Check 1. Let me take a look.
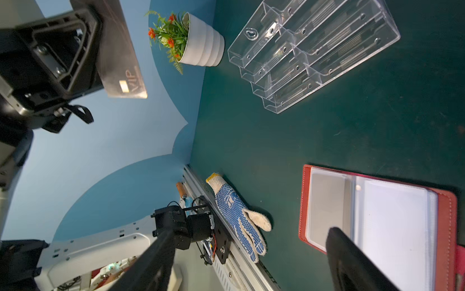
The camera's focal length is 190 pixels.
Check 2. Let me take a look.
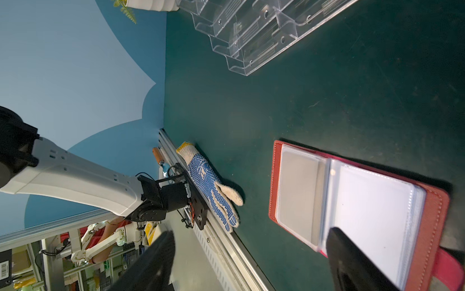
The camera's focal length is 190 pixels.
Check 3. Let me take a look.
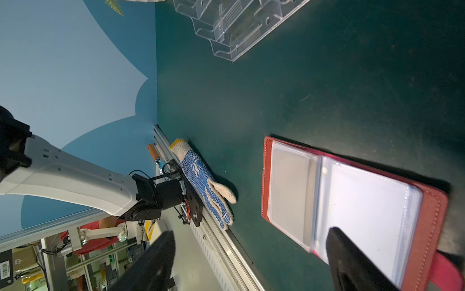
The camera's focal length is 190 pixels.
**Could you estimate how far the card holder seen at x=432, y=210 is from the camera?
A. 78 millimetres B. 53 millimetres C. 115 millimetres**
C.

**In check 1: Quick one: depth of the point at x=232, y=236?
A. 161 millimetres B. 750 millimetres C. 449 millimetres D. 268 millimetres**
C.

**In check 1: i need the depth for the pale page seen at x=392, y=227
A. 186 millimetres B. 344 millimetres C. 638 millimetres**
A.

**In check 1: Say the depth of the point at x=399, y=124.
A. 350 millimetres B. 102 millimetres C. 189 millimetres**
C.

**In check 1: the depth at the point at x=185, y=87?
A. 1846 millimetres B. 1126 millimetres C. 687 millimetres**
C.

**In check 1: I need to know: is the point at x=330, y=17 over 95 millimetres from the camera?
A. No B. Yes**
B.

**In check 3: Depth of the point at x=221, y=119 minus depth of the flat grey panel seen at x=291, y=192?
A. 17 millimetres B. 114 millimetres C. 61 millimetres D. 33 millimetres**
B.

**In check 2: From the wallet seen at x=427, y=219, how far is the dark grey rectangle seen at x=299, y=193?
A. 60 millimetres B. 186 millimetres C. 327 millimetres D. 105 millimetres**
D.

